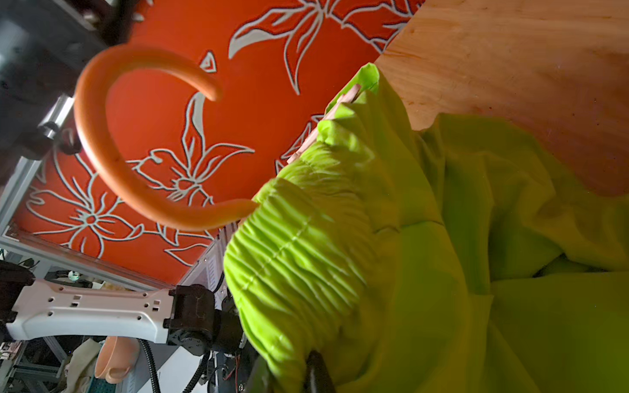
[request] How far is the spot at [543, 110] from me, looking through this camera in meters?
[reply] Approximately 0.363 meters.
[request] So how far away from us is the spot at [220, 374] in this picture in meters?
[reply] Somewhere near 0.502 meters.
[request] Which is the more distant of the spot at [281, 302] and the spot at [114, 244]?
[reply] The spot at [114, 244] sits farther back.
